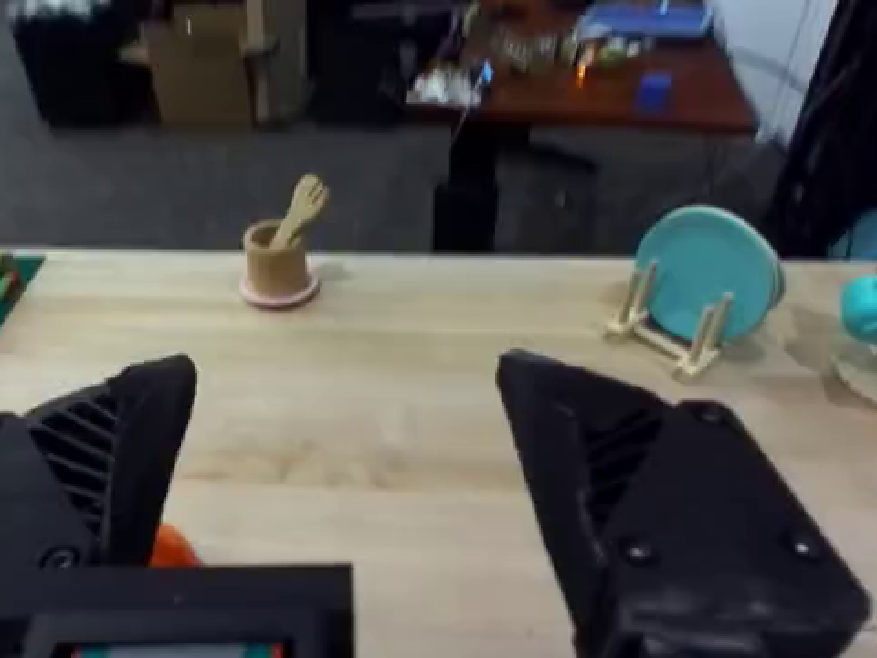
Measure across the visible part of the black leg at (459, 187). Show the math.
Real span ~ 13.3 cm
Edge pixels: (437, 187), (496, 187)
Span in the image = 496 - 437 = 59 px
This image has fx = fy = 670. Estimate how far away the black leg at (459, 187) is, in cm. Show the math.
Depth = focal length * real span / span in the image = 670 * 13.3 / 59 = 151.0 cm
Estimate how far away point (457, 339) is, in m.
0.609
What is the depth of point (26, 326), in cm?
64.7
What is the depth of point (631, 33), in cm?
162.4
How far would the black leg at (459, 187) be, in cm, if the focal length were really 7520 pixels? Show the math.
Depth = focal length * real span / span in the image = 7520 * 13.3 / 59 = 1695.2 cm
